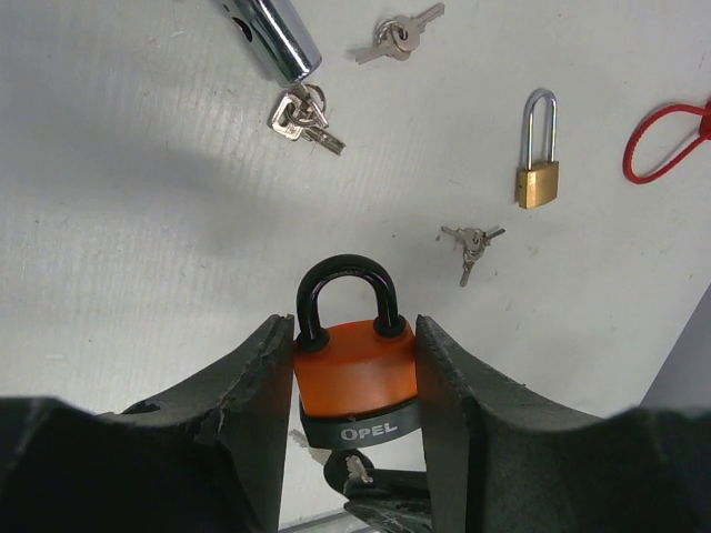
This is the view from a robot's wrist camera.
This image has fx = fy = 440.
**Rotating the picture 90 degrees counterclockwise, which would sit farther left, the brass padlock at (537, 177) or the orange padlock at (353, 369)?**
the brass padlock

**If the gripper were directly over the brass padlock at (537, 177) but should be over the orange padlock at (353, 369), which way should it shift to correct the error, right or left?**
left

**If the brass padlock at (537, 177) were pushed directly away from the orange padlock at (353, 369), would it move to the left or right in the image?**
right

